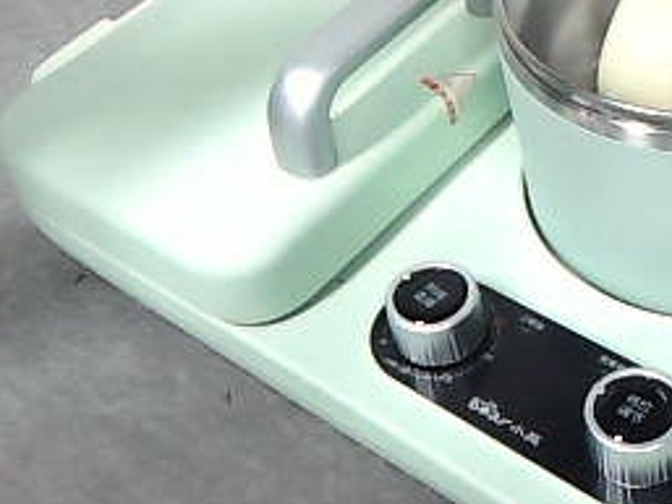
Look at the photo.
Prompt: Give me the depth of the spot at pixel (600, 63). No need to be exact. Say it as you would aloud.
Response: Forty-one centimetres.

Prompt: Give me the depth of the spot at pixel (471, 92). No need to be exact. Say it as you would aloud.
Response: Forty-six centimetres.

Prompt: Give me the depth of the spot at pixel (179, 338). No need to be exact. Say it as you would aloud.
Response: Fifty-two centimetres.

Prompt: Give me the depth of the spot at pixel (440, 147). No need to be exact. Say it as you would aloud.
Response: Forty-six centimetres.

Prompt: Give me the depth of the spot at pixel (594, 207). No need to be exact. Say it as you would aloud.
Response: Thirty-eight centimetres.

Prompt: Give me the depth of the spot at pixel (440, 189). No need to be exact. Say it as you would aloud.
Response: Forty-seven centimetres.

